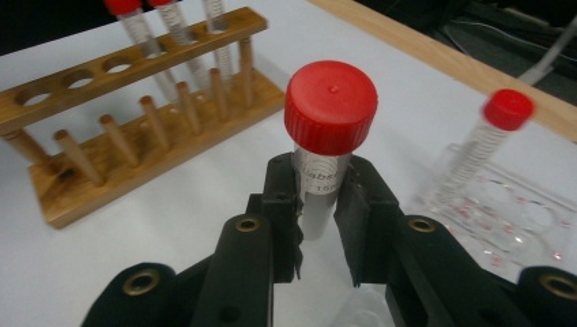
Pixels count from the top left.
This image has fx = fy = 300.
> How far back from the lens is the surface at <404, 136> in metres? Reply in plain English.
The surface at <404, 136> appears at a camera distance of 0.304 metres.
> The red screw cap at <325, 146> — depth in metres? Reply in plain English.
The red screw cap at <325, 146> lies at roughly 0.056 metres from the camera.
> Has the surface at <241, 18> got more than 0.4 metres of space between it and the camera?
nope
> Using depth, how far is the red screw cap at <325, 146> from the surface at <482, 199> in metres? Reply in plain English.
The estimated distance from the surface at <482, 199> to the red screw cap at <325, 146> is 0.170 metres.
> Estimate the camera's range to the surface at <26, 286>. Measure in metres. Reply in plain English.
Looking through the camera, the surface at <26, 286> is about 0.210 metres away.
